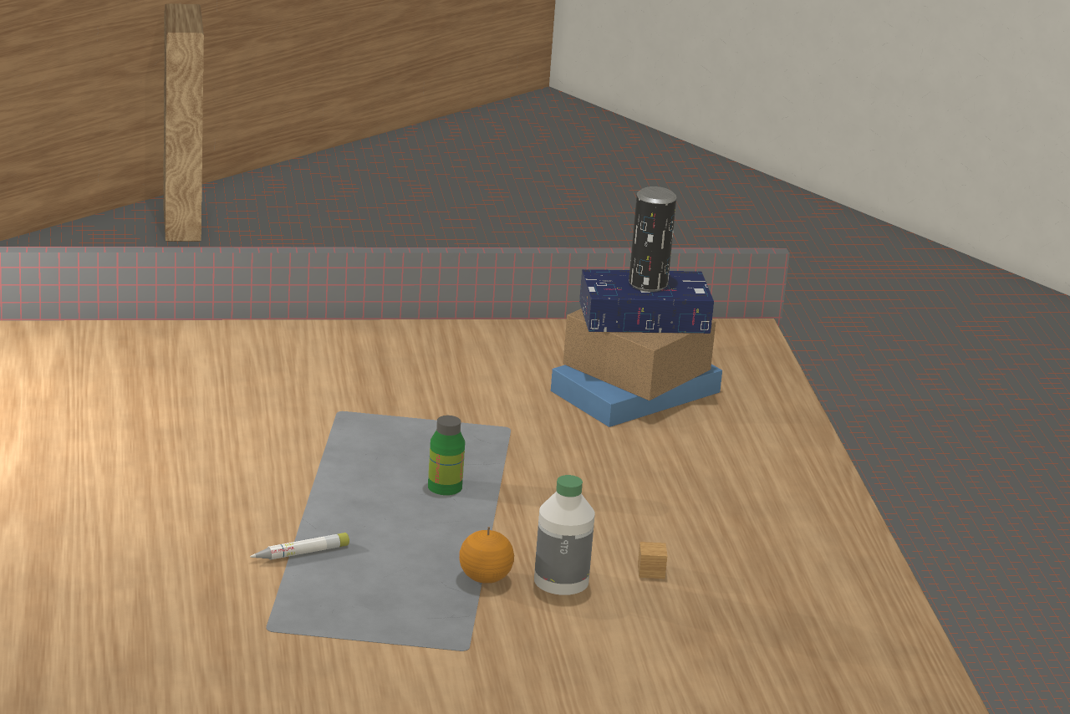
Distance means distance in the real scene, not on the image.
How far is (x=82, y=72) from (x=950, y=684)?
11.533ft

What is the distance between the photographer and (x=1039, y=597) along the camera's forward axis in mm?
4796

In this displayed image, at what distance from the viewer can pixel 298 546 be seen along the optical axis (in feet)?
10.088

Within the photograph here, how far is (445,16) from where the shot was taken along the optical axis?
6727 millimetres

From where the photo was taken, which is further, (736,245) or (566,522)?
(736,245)

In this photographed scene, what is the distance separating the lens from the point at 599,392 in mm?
3452

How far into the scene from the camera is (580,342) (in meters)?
3.489

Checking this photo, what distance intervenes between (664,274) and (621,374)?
146 mm

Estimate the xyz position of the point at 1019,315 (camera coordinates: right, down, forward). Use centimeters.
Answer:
(111.8, -9.6, 594.4)

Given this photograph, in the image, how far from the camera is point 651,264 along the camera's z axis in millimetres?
3435

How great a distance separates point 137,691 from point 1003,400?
10.189 feet

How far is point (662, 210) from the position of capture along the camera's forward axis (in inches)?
133.92

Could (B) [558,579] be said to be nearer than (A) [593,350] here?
Yes

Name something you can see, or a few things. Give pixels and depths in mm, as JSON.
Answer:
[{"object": "box", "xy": [644, 308], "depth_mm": 3438}, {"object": "bottle", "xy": [446, 457], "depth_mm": 3216}]

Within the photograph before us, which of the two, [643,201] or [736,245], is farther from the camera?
[736,245]

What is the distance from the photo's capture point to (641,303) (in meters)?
3.434

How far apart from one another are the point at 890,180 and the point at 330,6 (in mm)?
1456

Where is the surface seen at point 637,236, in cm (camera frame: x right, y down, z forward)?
(13.6, -16.1, 342.9)
